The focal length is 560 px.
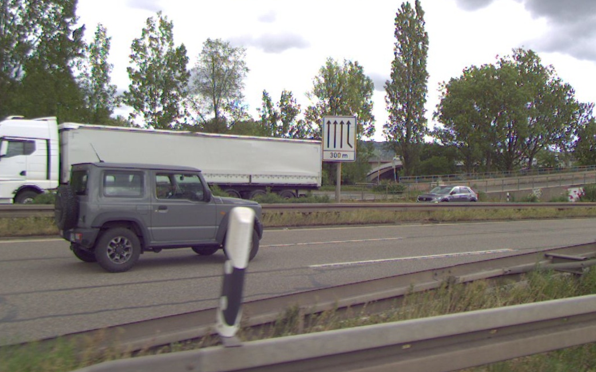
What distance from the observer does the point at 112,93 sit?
4494 cm

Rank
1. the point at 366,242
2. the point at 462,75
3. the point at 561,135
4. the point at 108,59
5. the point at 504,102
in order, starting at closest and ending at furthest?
the point at 366,242 → the point at 108,59 → the point at 504,102 → the point at 561,135 → the point at 462,75

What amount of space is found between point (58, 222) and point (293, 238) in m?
6.83

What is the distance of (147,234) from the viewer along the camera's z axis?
9.16m

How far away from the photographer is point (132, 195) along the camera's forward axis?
9.15 m

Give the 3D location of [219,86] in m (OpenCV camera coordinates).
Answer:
(-6.58, -8.09, 47.58)

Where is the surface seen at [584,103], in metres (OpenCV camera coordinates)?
(35.66, -9.93, 70.57)

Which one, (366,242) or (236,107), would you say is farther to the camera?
(236,107)

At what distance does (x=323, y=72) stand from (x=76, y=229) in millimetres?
49613

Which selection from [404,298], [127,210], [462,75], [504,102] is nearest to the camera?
[404,298]

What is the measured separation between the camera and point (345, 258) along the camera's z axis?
1069 cm

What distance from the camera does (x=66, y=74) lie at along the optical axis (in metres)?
38.6

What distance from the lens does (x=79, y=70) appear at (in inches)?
1750

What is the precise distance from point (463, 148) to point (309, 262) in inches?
2690

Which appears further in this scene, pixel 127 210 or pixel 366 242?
pixel 366 242

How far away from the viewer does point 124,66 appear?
4877 cm

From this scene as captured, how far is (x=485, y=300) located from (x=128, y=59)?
46.7 m

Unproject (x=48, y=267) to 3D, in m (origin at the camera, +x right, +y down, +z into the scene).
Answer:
(-4.00, 1.27, 9.05)

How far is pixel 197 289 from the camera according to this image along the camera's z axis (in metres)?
7.53

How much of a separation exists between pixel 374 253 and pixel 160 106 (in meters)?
41.3

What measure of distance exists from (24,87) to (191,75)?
14116 mm

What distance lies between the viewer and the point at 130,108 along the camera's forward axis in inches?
1902

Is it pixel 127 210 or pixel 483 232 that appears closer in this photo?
pixel 127 210
